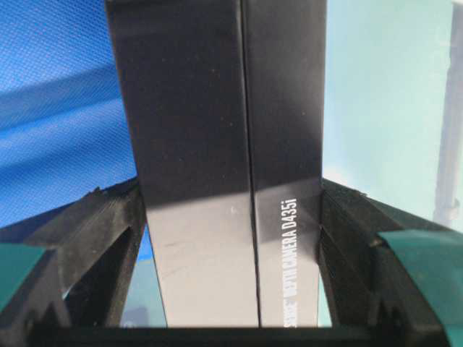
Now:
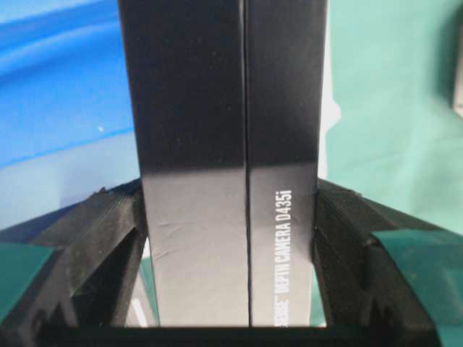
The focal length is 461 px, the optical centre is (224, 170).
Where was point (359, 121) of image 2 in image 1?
out of view
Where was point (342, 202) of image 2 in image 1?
on the gripper
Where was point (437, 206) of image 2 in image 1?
out of view
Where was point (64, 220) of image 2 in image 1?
on the gripper
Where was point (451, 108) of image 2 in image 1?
out of view
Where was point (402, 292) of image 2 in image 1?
on the gripper
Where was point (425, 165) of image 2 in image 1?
out of view
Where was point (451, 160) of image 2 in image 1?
out of view
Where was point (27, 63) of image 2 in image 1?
[18, 162]
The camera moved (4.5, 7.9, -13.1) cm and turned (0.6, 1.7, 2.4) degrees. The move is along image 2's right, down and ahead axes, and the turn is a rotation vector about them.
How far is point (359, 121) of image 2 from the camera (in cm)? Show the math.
In image 1: out of view, so can't triangulate
Depth by eye ≈ 47.9 cm
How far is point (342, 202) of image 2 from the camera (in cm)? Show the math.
In image 1: it moves with the camera, so can't triangulate
Depth by eye ≈ 12.6 cm
